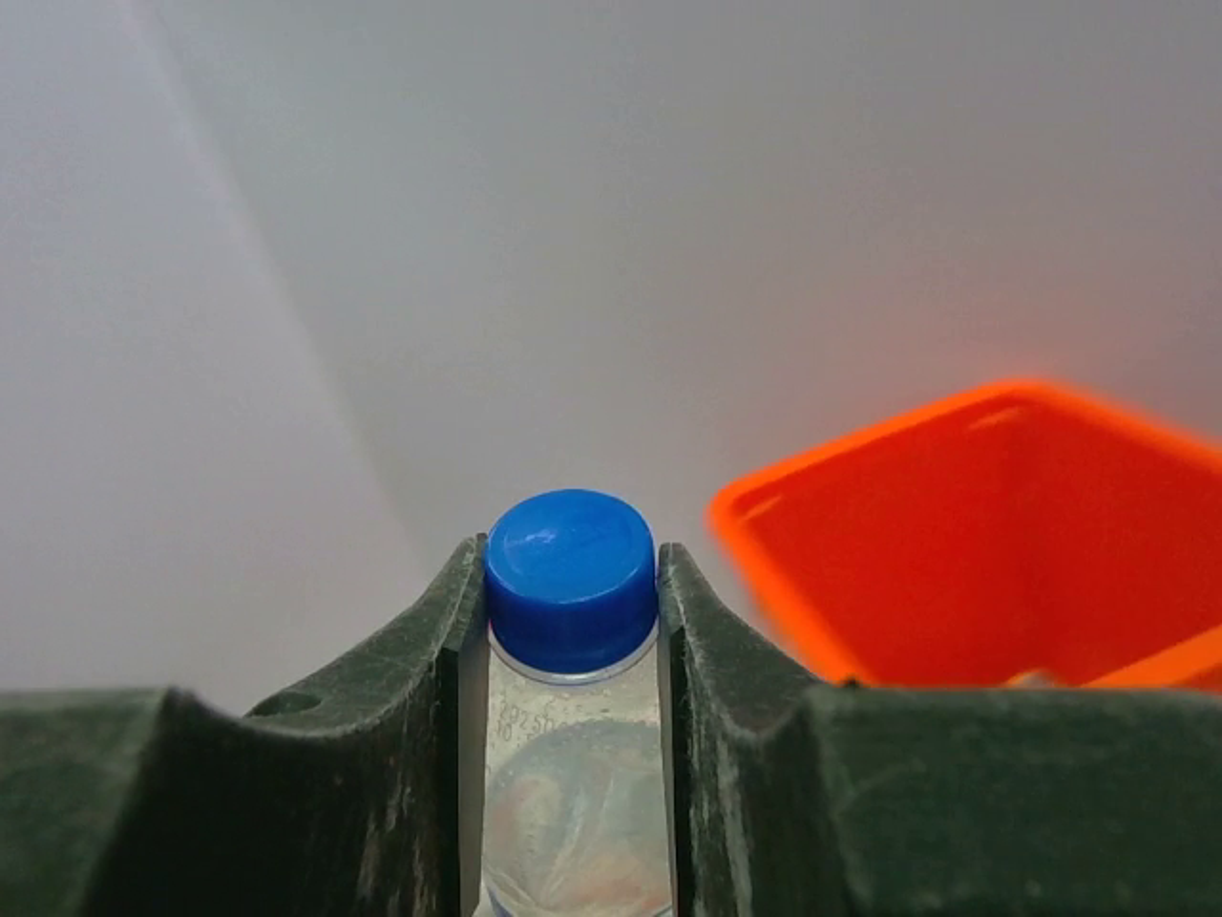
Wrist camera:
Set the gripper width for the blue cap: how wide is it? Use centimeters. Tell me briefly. 2.9 centimeters, roughly.
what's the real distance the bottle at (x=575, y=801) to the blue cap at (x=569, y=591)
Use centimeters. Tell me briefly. 4.5 centimeters
